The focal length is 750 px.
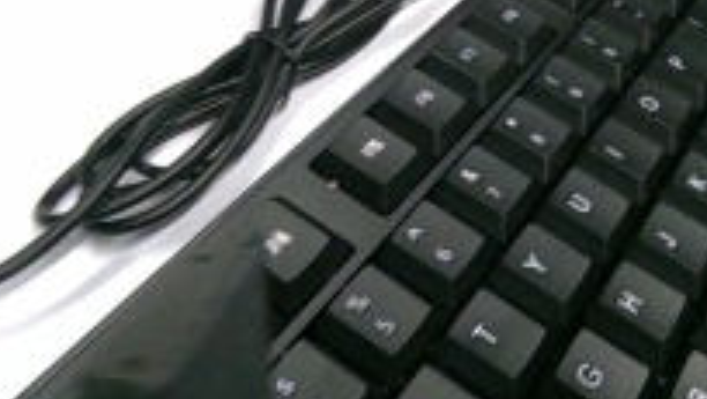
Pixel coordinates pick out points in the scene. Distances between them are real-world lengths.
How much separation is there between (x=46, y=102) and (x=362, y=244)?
8.9cm

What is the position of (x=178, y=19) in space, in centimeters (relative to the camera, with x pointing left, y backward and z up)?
(4.5, -20.6, 4.7)

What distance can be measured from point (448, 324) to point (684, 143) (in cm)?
7.7

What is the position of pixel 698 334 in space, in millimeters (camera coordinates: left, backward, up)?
(-66, -137, -26)

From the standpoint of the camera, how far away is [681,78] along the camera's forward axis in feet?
0.585

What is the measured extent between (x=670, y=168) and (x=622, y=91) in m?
0.024

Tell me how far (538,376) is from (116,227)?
0.089 meters

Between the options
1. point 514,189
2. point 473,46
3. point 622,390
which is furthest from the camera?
point 473,46

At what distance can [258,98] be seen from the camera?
17.7 centimetres

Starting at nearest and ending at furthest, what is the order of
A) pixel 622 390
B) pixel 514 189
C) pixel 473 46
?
pixel 622 390
pixel 514 189
pixel 473 46

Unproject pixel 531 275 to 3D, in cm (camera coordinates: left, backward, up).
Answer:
(-3.4, -13.9, -1.4)

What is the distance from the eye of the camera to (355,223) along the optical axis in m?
0.146

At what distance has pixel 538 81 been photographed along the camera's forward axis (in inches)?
6.75

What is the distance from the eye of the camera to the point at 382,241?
14.4cm

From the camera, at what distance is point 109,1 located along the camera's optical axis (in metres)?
0.208

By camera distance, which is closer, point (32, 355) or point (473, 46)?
point (32, 355)

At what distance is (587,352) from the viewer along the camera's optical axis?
13.0 centimetres

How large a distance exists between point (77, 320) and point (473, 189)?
0.267 feet

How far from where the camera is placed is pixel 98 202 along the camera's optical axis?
157 millimetres

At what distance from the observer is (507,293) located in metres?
0.139

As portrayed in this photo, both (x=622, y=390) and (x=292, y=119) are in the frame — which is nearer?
(x=622, y=390)

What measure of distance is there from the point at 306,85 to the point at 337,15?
0.065ft

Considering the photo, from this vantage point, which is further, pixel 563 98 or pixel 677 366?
pixel 563 98
